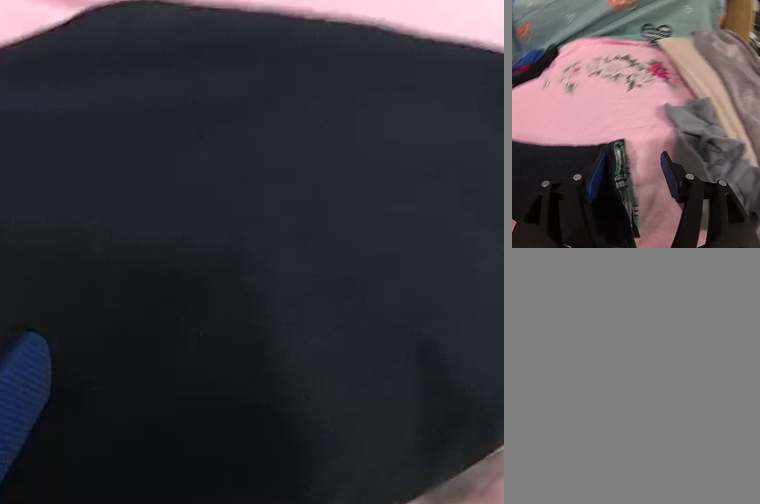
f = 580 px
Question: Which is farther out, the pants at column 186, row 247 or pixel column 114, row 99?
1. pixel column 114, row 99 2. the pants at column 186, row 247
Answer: 1. pixel column 114, row 99

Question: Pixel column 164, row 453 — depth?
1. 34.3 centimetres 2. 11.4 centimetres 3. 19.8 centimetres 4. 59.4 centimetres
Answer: 2. 11.4 centimetres

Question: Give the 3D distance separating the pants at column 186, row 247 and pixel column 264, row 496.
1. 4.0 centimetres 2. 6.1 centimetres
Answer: 2. 6.1 centimetres

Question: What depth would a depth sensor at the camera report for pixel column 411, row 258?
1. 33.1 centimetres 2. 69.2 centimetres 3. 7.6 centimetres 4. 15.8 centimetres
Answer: 4. 15.8 centimetres

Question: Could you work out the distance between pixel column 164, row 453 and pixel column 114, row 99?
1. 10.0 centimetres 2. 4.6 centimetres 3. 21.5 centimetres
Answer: 1. 10.0 centimetres

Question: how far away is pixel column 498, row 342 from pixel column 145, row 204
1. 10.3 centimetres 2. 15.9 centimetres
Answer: 1. 10.3 centimetres

